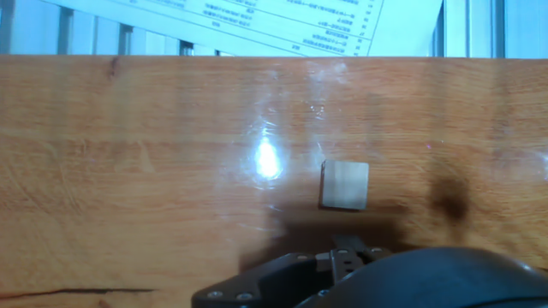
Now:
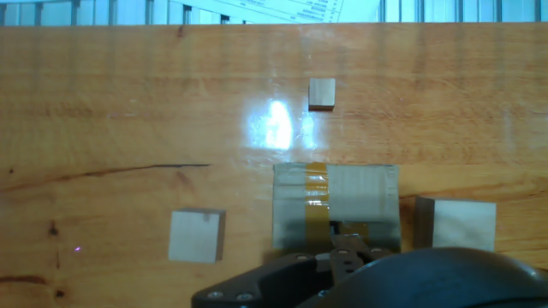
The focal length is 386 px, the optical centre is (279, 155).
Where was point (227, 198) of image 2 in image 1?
out of view
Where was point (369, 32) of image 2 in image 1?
[419, 72]
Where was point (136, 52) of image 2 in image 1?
[39, 99]
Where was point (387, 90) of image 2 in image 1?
[449, 166]
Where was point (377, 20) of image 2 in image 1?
[431, 52]
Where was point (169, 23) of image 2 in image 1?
[95, 53]
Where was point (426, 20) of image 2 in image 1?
[509, 53]
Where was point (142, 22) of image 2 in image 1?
[52, 50]
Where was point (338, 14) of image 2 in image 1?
[369, 42]
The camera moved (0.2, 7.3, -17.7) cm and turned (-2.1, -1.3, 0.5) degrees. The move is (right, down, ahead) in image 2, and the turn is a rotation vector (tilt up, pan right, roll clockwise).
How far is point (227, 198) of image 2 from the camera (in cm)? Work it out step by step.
Same point in image 1: out of view, so can't triangulate
Depth ≈ 45.1 cm
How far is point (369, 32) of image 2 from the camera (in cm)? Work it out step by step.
Same point in image 1: (419, 72)
Lens distortion: small
Corrected for the turn = (419, 72) rotated by (2.1, 1.3, -0.5) degrees = (429, 55)
Disparity in x = 429 - 369 = 60 px
Pixels from centre = 429 - 279 = 150 px
Depth = (focal length · move right - pixels from centre · move ahead) / disparity = (386 · 0.2 - 150 · (-17.7)) / 60 = (77.2 - (-2655)) / 60 = 2732.2 / 60 = 45.5 cm
